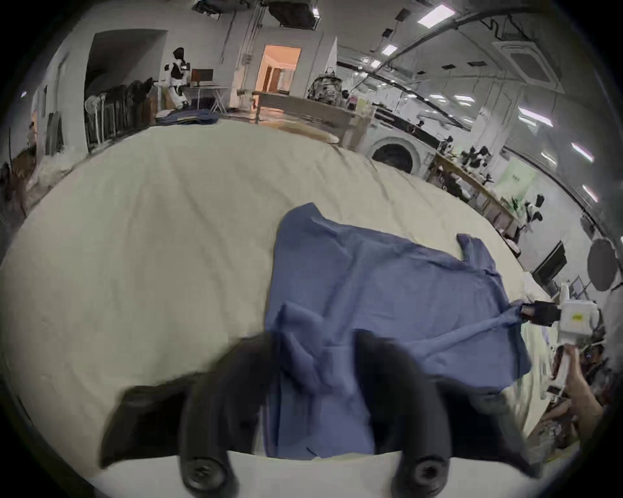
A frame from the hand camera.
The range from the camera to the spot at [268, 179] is 0.350 metres.
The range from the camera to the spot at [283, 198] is 0.316 metres.
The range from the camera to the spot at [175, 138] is 0.405 metres.
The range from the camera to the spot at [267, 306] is 0.177 metres.
